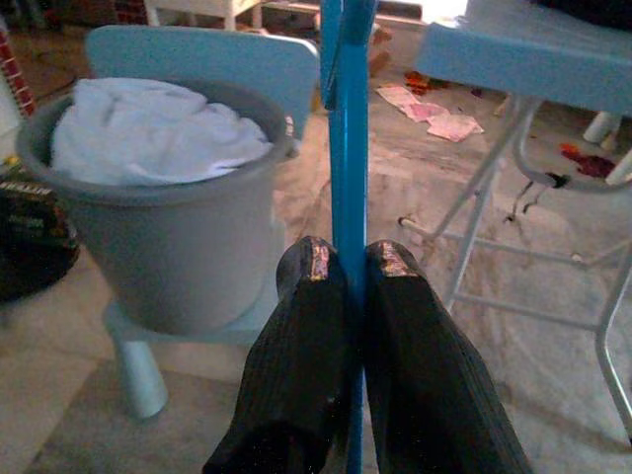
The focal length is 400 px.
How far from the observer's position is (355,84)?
8.0 centimetres

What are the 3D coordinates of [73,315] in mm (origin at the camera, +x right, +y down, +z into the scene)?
(-596, 201, 967)

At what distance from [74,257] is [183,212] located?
861 mm

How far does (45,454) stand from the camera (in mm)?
757

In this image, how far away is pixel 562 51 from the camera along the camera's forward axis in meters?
0.325

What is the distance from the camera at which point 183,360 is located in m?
0.911

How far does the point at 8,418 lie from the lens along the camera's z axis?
79.6 centimetres

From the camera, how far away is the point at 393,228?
4.341 ft

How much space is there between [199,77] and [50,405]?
2.390ft

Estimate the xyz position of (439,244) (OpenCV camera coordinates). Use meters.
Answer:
(0.393, 0.036, 1.279)

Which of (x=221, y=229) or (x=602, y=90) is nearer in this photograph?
(x=602, y=90)

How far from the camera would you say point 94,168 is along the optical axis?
0.389m

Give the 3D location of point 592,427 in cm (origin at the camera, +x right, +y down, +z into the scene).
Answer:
(59.9, 42.4, 87.0)

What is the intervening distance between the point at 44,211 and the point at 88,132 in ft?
2.353

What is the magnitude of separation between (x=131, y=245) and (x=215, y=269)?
4.34 inches

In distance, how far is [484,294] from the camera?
1.132 metres

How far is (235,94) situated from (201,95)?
1.99 inches

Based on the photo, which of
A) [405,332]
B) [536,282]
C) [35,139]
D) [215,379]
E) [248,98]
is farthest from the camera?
[536,282]

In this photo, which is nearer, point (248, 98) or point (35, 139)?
point (35, 139)

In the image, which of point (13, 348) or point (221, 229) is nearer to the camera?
point (221, 229)

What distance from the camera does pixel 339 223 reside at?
8.4cm

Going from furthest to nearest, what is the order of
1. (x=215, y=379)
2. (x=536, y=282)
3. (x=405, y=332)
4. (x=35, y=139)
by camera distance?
1. (x=536, y=282)
2. (x=215, y=379)
3. (x=35, y=139)
4. (x=405, y=332)

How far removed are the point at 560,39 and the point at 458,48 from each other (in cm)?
8.4
